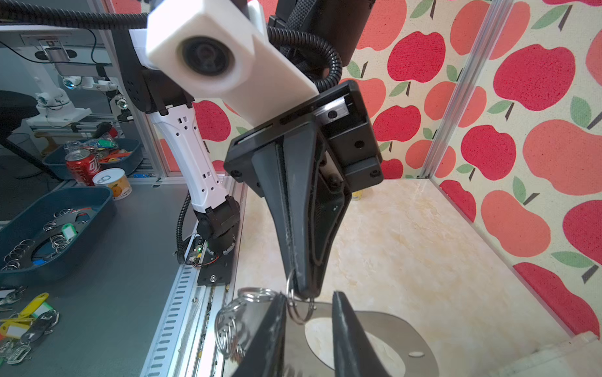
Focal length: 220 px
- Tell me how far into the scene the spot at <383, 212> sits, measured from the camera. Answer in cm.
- 70.3 cm
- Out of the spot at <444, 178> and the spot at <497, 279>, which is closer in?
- the spot at <497, 279>
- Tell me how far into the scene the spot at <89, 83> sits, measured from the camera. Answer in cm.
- 94.6 cm
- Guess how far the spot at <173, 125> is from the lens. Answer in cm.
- 39.1 cm
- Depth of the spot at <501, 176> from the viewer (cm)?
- 61.8 cm
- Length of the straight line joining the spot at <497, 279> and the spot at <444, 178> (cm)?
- 38.7 cm
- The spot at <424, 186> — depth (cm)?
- 81.8 cm
